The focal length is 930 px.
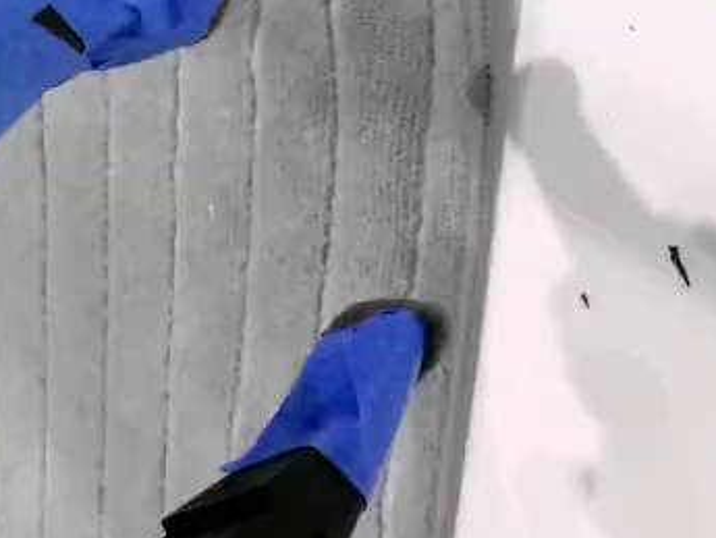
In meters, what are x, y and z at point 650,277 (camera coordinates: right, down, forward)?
(0.056, 0.002, 0.174)

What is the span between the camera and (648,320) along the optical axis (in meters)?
0.175

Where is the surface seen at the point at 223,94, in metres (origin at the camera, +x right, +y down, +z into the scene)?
(-0.031, -0.040, 0.218)

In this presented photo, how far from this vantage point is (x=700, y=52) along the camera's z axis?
0.161 meters

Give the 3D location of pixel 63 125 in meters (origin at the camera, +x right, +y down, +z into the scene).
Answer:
(-0.074, -0.037, 0.249)

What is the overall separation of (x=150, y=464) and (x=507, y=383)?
0.356ft

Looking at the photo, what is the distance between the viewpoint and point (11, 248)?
10.60 inches

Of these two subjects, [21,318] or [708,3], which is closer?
[708,3]

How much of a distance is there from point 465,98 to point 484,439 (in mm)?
72

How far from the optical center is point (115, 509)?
271 millimetres

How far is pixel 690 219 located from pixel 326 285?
3.27 inches

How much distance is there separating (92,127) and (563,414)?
5.37 inches

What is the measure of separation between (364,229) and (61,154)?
0.300ft

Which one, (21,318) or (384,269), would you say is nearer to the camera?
(384,269)

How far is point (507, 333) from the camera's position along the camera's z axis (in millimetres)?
192

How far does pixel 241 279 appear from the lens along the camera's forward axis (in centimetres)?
22.6

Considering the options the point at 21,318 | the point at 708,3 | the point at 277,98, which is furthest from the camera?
the point at 21,318

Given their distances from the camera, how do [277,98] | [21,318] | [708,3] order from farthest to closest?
1. [21,318]
2. [277,98]
3. [708,3]

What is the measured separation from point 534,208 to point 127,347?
0.395 ft

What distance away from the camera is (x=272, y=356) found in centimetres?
22.5

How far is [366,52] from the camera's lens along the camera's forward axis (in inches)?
7.71

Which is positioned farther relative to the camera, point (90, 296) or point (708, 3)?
point (90, 296)

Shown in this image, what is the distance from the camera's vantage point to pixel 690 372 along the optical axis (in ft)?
0.566
